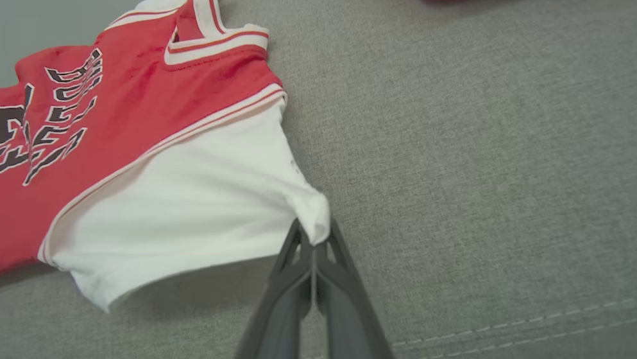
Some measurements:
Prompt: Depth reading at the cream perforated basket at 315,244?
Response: I'd need a view that shows the cream perforated basket, and this one doesn't.

Prompt: What's the camera's distance to the point at 207,236?
Response: approximately 14.7 cm

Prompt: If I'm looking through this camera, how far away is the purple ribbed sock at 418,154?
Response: I can't see the purple ribbed sock here.

Prompt: Can you see the white sleeve? Answer yes or no.
Response: yes

